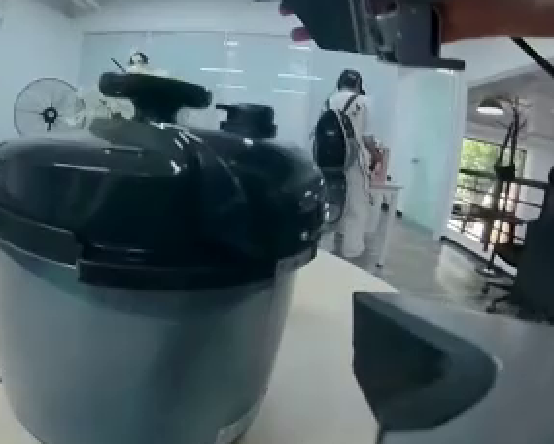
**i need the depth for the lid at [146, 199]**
Looks like 112 millimeters.

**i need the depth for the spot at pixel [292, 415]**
Looks like 276 millimeters.

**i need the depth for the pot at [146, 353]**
Looks like 131 millimeters.

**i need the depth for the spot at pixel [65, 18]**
Looks like 2811 millimeters.

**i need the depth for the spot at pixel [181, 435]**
Looks like 161 millimeters.

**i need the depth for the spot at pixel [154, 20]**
Looks like 3226 millimeters.

